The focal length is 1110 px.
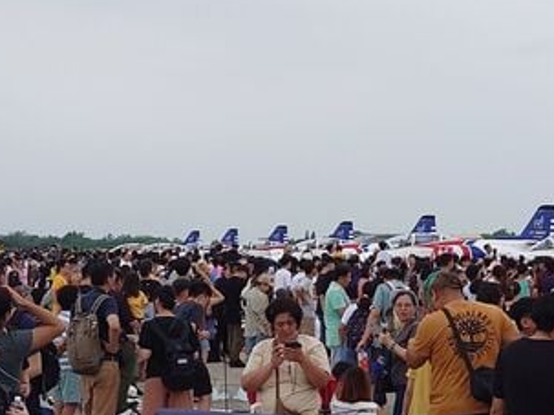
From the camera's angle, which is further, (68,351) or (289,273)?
(289,273)

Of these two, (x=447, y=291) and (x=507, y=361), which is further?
(x=447, y=291)

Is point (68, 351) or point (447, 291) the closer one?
point (447, 291)

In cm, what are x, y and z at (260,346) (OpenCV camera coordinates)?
(-11, 97, 768)

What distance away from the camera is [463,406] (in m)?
6.96

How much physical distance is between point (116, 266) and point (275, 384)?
5.15 meters

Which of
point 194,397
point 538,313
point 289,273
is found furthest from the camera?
point 289,273

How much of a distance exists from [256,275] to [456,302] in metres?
8.53

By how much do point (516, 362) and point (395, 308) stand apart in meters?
3.59

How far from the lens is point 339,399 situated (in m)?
8.58

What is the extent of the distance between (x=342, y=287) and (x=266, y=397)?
7.30 meters

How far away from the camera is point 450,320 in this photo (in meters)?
7.04

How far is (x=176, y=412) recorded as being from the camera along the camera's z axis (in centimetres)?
217

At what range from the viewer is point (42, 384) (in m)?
9.52

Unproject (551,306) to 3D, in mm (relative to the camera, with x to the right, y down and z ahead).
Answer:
(1509, 542, 6028)

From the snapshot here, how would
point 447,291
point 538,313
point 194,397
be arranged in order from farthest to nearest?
1. point 194,397
2. point 447,291
3. point 538,313

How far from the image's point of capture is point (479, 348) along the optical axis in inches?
275

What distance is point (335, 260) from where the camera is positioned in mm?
18130

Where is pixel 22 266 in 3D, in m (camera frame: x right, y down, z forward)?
(-6.13, 1.43, 27.13)

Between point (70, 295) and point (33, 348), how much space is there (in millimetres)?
4836

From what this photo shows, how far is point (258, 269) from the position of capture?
1596cm

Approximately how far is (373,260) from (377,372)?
11.2m

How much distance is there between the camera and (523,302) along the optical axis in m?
6.77
